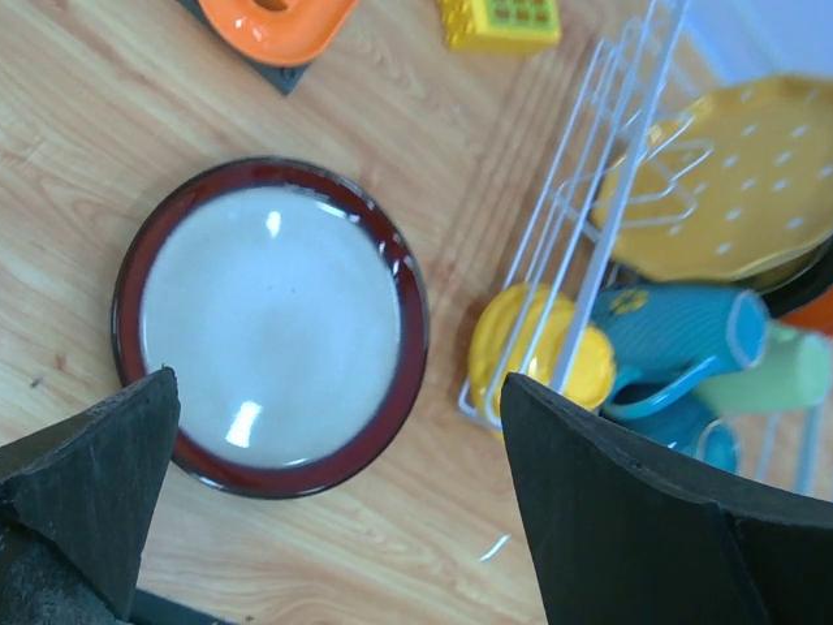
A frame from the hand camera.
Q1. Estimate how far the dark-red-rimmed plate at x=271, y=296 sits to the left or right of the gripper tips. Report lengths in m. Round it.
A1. left by 0.04 m

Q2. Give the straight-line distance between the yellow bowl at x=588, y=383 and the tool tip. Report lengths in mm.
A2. 292 mm

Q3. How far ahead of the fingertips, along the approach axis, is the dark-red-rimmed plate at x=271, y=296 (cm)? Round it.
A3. 15 cm

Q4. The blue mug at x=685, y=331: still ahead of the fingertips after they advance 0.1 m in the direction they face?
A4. yes

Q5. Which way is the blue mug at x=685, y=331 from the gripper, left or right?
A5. right

